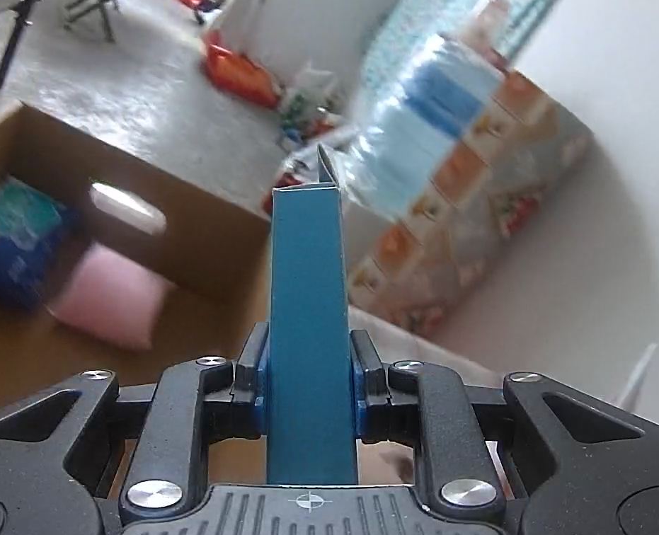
the point at (592, 470) camera distance (centimeters): 6.6
blue carton position in the image: (309, 316)
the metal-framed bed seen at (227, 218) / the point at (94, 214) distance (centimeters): not in frame
